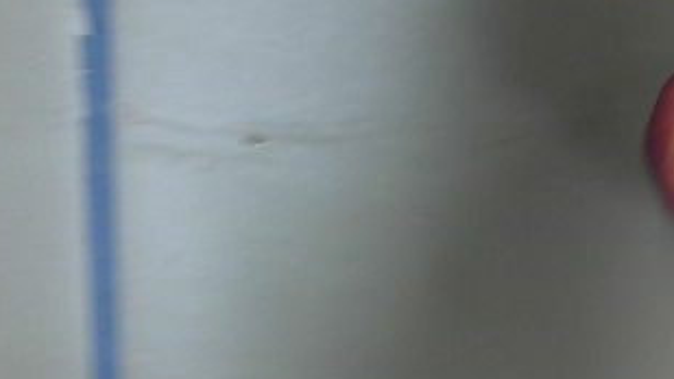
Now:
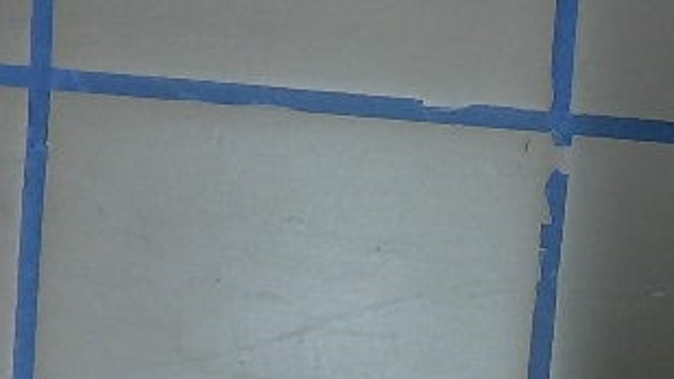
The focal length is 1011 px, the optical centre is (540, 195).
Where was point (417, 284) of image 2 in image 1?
out of view
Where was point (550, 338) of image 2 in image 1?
[107, 193]
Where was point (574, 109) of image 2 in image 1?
out of view
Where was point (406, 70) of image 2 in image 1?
out of view
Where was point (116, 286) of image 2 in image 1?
out of view
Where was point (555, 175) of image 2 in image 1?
out of view
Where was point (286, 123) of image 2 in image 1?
out of view
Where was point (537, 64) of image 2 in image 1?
out of view
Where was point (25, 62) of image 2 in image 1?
out of view
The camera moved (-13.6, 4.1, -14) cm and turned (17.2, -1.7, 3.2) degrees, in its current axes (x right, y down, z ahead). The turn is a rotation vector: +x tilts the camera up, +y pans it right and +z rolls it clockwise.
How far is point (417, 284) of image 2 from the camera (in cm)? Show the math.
In image 1: out of view, so can't triangulate
Depth by eye ≈ 46.4 cm
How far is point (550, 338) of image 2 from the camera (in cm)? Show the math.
In image 1: (107, 193)
Lens distortion: small
Corrected for the turn = (107, 193) rotated by (-17.2, 1.7, -3.2) degrees = (131, 529)
Shift in x = 131 − 550 = -419 px
Pixels from centre = 131 − 540 = -409 px
Depth = (focal length × move right − pixels from centre × move ahead) ÷ shift = (1011 × (-13.6) − (-409) × (-14)) ÷ (-419) = (-13749.6 − 5726) ÷ (-419) = -19475.6 ÷ (-419) = 46.5 cm
